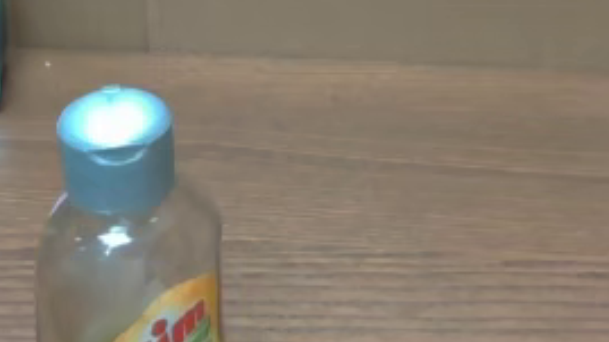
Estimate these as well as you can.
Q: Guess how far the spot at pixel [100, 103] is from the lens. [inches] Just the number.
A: 7.8
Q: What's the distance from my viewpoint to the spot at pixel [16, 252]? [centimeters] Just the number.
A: 40.2
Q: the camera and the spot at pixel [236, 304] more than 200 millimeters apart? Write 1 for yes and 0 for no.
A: 1
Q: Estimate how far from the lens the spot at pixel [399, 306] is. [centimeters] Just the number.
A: 37.5
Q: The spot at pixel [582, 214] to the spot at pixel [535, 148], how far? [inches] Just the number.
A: 3.0
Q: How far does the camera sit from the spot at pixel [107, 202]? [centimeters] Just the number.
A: 19.9
